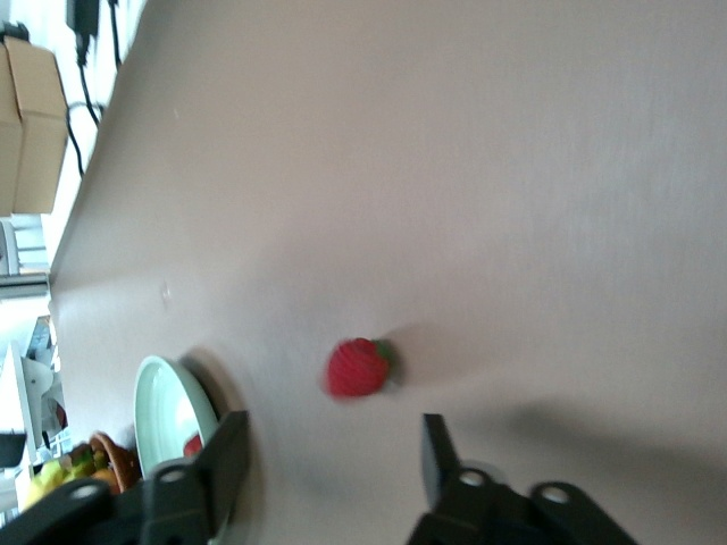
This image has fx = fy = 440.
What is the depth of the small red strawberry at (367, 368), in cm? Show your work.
Physical span ≈ 3.4 cm
Edges: (327, 368), (389, 368)
Span in the image = 389 − 327 = 62 px
Depth = focal length × physical span ÷ span in the image = 440 × 3.4 ÷ 62 = 24.1 cm
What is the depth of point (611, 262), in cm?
15.7
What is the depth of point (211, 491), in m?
0.118
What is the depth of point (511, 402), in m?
0.190
